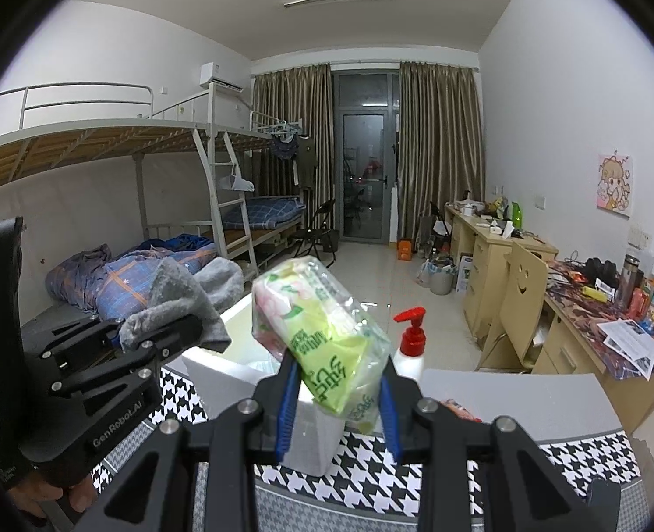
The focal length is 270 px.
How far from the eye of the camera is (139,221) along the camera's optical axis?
2100 millimetres

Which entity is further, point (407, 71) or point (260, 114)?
point (260, 114)

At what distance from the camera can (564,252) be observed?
1.229 m

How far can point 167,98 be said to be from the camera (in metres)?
2.097

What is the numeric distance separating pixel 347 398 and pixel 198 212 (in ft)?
10.841

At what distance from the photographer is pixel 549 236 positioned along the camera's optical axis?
4.762 feet

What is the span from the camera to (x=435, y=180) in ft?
10.731

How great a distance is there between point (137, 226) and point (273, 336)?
267.9cm

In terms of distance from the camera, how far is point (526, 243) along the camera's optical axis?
1397 mm

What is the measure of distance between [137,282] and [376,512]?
136.0 cm

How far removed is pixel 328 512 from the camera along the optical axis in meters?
0.206

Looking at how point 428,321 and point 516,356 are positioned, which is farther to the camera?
point 428,321

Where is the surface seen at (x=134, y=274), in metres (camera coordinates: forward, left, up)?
(1.108, 0.979, -0.024)

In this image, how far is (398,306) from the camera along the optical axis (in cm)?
220.8

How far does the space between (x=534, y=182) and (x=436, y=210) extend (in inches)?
50.28

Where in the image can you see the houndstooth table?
(473, 469)

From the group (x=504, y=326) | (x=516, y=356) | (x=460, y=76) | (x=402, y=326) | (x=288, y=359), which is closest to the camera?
(x=288, y=359)

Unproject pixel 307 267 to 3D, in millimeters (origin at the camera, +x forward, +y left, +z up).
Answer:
(123, 9, -1)
